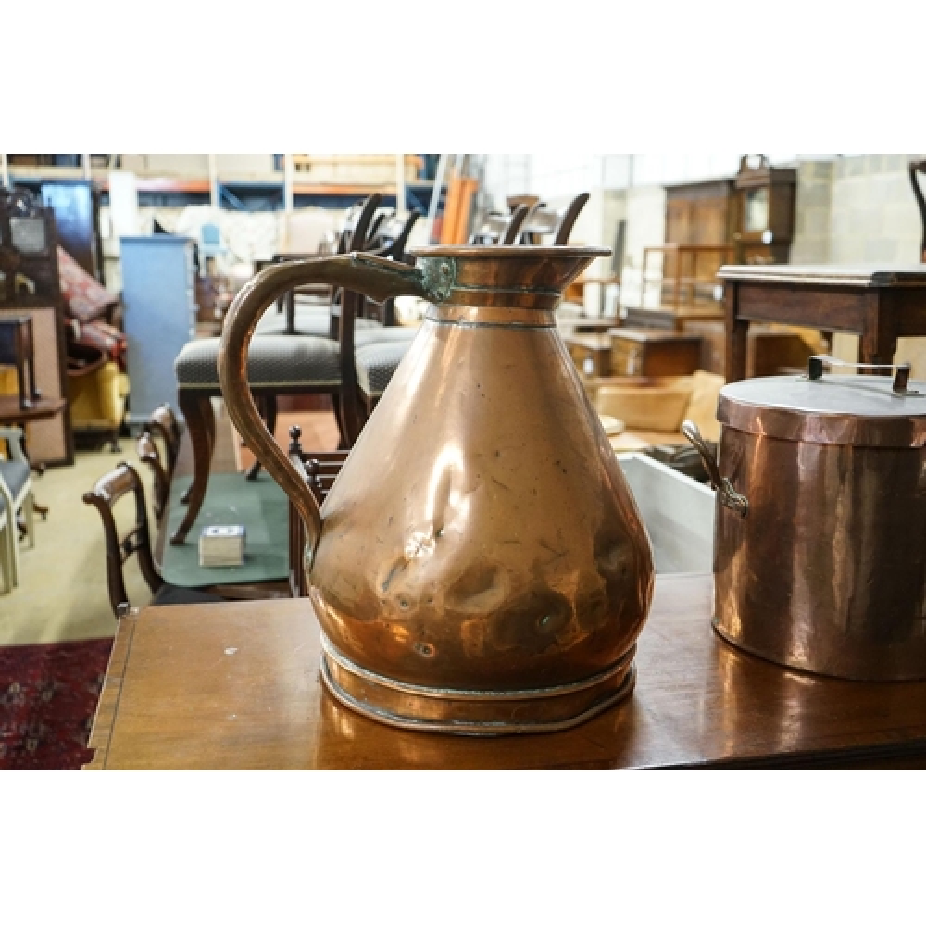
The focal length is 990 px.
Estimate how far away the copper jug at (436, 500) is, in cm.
61.1
